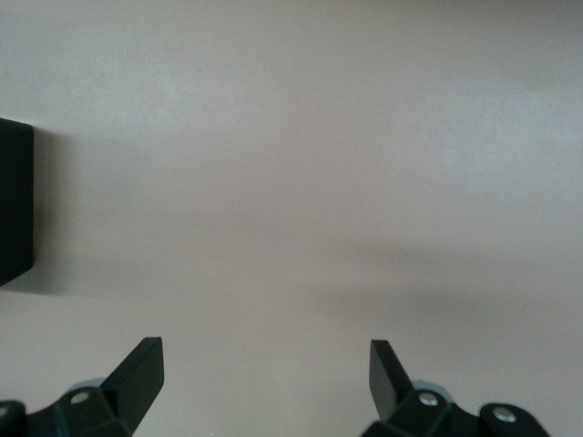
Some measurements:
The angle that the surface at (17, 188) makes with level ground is 86°.
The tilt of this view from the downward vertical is 10°.
